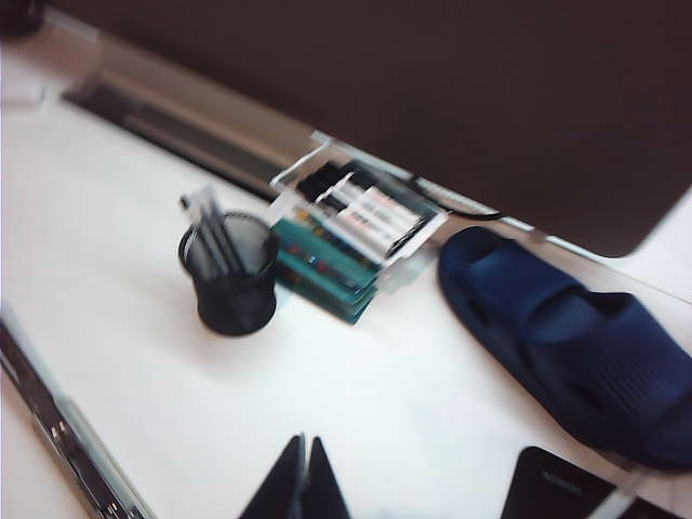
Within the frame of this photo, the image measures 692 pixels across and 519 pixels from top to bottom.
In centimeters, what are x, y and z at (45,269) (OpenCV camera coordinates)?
(-33.5, 1.3, 54.0)

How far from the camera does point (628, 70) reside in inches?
17.18

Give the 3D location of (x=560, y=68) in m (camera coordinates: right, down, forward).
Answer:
(0.195, -0.177, 0.463)

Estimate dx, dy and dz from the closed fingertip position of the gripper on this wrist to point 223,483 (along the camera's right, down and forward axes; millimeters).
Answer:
(-103, 159, 333)

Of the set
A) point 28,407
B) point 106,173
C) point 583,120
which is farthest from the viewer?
point 106,173

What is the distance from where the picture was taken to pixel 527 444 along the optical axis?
18.60 inches

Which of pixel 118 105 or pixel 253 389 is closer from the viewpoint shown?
pixel 253 389

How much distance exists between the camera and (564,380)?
0.454m

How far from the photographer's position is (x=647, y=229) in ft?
1.776

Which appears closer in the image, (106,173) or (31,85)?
(106,173)

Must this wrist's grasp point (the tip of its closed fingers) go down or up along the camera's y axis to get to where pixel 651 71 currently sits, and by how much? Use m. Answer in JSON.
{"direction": "up", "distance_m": 0.198}

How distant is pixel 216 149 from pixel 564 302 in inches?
18.95

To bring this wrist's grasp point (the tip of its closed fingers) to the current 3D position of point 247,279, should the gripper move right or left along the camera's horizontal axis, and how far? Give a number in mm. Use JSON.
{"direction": "left", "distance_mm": 87}

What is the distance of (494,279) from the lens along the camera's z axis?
0.522m

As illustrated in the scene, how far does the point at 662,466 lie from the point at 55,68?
0.915m

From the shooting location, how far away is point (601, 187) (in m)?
0.531

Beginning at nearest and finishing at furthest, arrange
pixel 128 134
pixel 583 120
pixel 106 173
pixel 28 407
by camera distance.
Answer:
1. pixel 28 407
2. pixel 583 120
3. pixel 106 173
4. pixel 128 134

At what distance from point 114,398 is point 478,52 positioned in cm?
48.5

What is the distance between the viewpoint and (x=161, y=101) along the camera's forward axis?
28.67 inches

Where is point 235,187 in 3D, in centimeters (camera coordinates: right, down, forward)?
(-15.2, -9.1, 64.0)

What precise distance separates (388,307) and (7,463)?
15.06 inches

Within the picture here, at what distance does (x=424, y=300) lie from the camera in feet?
1.843

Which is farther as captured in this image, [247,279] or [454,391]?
[454,391]

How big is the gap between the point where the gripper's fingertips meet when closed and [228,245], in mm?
397

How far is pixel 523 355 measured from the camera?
48.3 centimetres

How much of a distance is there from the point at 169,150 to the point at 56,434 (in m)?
0.389

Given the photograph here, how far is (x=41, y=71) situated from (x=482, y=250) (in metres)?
0.700
